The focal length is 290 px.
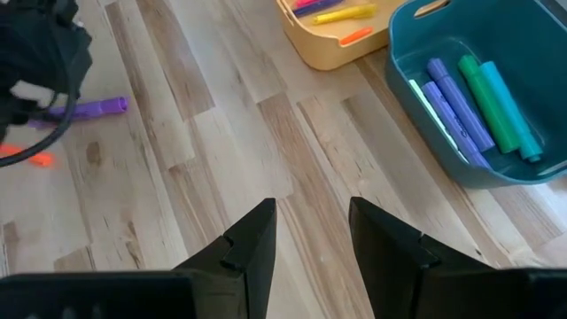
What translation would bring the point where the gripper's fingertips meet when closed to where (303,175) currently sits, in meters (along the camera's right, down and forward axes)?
(0.007, -0.001, 0.207)

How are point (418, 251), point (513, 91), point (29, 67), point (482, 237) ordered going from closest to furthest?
point (418, 251), point (29, 67), point (482, 237), point (513, 91)

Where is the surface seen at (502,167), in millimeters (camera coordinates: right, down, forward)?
(227, 8, 301)

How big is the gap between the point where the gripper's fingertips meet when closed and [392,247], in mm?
42

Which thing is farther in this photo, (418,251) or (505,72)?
(505,72)

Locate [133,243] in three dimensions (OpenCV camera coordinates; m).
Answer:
(-0.163, 0.088, 0.301)

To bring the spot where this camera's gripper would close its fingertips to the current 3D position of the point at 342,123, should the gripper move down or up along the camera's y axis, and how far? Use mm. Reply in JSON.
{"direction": "up", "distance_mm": 60}

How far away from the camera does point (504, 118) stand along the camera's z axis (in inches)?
11.96

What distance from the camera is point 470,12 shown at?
32.5 cm

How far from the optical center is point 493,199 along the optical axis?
0.30 meters

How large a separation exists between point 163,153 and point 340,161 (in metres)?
0.20

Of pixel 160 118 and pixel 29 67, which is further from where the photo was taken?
pixel 160 118

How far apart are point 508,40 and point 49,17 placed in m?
0.45

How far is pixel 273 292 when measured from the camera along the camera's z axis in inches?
11.01

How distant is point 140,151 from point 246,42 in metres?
0.19

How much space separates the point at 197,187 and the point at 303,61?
0.660ft

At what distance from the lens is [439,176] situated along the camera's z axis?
309 mm

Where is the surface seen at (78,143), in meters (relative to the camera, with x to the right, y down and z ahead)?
(-0.251, -0.018, 0.341)

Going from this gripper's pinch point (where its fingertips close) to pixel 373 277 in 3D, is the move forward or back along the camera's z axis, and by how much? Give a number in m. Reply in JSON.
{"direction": "back", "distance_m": 0.027}

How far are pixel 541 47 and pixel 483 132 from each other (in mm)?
98

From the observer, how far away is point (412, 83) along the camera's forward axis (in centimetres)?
32.9

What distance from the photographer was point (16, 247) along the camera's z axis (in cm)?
30.4

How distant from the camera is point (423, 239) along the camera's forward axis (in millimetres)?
71

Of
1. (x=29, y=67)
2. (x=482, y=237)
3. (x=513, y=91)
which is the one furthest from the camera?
(x=513, y=91)

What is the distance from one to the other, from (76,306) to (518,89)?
1.366 feet

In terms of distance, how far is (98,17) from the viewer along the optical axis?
404 millimetres
